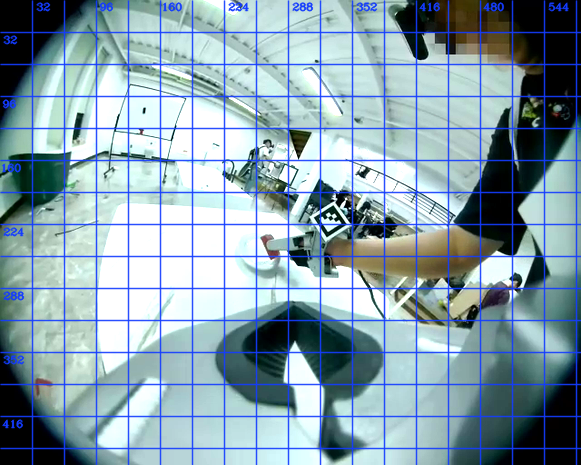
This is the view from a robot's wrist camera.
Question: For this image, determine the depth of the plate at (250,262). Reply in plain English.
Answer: About 0.33 meters from the camera.

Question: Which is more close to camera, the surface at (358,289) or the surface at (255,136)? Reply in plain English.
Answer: Going with the surface at (358,289).

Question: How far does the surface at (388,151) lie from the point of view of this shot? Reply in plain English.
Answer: That's 2.63 meters.

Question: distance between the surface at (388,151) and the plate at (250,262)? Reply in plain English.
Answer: approx 3.92 meters

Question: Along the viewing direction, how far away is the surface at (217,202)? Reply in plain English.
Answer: Roughly 1.42 meters.

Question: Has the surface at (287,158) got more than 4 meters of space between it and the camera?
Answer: Yes.

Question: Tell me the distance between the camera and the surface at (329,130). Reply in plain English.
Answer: 3.46 meters from the camera.

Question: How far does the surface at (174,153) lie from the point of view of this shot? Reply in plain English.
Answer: Around 3.41 meters.

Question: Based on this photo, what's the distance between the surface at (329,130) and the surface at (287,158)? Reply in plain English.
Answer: My estimate is 2.55 meters.

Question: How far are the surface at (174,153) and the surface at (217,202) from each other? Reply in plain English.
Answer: It comes to 4.42 meters.

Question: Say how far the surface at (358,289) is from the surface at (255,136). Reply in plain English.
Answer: They're about 6.44 meters apart.

